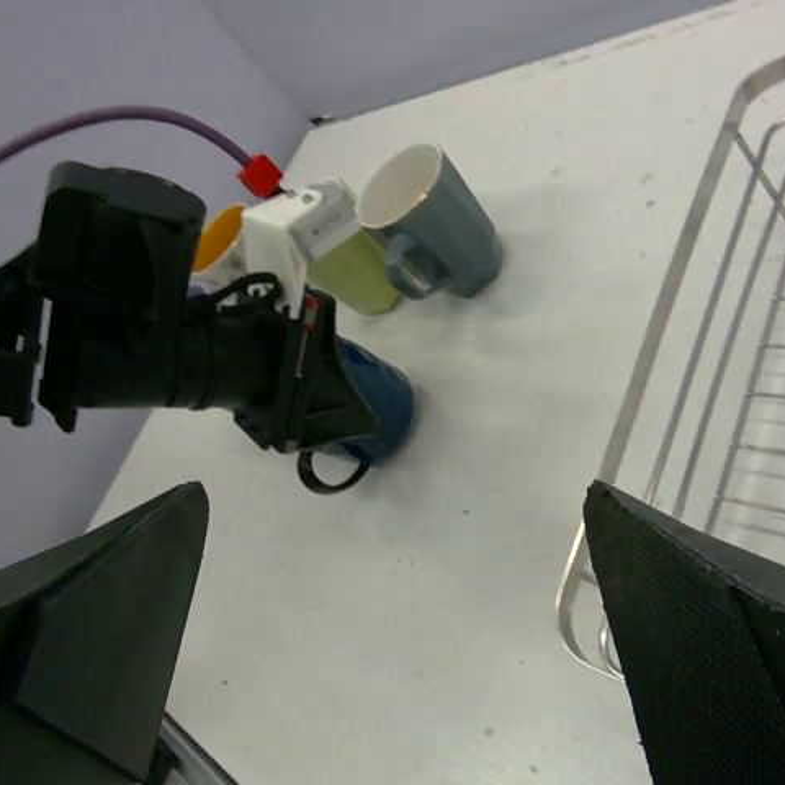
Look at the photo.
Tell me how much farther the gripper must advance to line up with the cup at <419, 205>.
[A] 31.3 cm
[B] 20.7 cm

[A] 31.3 cm

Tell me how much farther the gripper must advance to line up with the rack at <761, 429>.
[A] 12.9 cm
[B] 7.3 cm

[A] 12.9 cm

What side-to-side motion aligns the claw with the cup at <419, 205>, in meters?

Right 0.016 m.

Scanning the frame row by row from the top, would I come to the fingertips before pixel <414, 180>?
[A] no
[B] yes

[A] no

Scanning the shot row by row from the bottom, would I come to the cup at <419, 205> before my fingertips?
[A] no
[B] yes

[A] no

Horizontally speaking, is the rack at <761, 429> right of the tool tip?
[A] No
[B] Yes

[B] Yes

